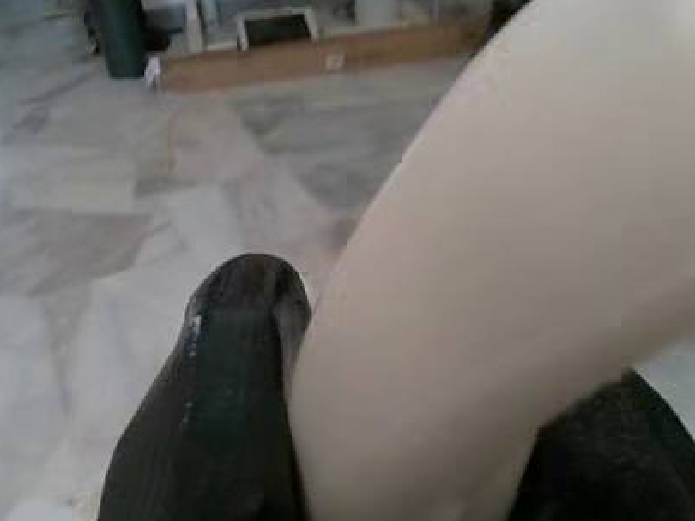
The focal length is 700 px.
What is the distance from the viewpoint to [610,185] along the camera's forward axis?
75 millimetres

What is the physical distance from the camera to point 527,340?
0.081 metres

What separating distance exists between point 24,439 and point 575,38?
1102mm

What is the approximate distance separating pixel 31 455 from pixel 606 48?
3.541 ft

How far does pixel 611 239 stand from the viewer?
75 mm

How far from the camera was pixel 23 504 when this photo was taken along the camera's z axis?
92.0cm

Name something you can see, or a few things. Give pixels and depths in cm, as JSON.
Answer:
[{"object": "cream dustpan handle", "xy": [551, 251], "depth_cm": 7.8}]

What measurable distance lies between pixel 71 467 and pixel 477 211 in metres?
1.023

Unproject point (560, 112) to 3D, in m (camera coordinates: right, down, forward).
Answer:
(0.023, -0.016, 0.080)

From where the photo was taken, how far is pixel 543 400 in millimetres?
84

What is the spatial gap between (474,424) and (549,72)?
4.2 centimetres

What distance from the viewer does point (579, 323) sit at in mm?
78

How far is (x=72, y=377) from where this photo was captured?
1.115m

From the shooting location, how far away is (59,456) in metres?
0.982

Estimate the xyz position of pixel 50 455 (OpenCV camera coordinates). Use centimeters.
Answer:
(-43.9, 28.8, 98.5)
